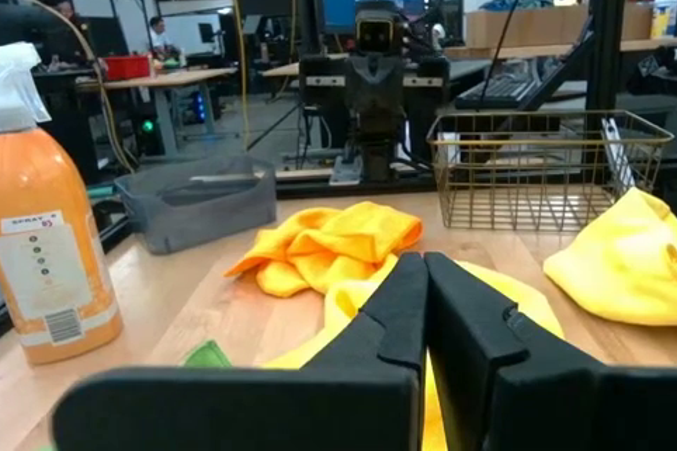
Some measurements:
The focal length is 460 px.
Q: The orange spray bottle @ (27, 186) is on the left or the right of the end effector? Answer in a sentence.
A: Measured against the claw, the orange spray bottle @ (27, 186) lies left.
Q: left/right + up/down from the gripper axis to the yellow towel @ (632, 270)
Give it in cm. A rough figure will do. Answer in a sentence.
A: To center the yellow towel @ (632, 270) on the tool axis, the gripper moves 20 cm to the right and 13 cm down.
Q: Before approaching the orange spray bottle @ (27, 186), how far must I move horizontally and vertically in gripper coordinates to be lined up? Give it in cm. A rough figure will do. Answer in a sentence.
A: The sideways and vertical offset from the gripper's axis to the orange spray bottle @ (27, 186) is 28 cm to the left and 5 cm down.
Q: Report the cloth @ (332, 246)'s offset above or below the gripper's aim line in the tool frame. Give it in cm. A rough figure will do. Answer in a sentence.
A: The TCP, moving up or down in gripper coordinates to center on the cloth @ (332, 246), needs to go 16 cm down.
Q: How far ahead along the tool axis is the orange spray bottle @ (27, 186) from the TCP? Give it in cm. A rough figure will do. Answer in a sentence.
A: The approach depth from the fingertips to the orange spray bottle @ (27, 186) is about 23 cm.
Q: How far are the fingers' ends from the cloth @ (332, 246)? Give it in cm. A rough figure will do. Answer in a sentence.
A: From the fingertips, the distance to the cloth @ (332, 246) comes to 38 cm.
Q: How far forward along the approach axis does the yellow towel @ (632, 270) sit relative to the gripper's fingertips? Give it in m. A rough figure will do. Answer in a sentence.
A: The approach depth from the fingertips to the yellow towel @ (632, 270) is about 0.24 m.
